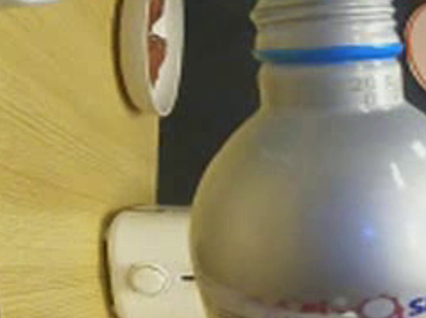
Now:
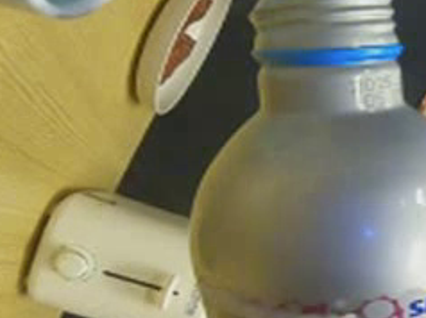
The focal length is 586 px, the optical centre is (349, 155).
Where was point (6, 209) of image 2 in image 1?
[63, 244]
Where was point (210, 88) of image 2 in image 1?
[200, 81]
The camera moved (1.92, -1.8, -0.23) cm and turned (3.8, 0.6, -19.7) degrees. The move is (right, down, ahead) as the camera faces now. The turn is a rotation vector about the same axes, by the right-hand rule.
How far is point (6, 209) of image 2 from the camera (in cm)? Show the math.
Same point in image 1: (63, 244)
Lens distortion: too large to triangulate
Depth by eye ≈ 37.0 cm
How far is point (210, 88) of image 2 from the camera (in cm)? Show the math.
Same point in image 1: (200, 81)
Lens distortion: too large to triangulate
Depth by eye ≈ 89.1 cm
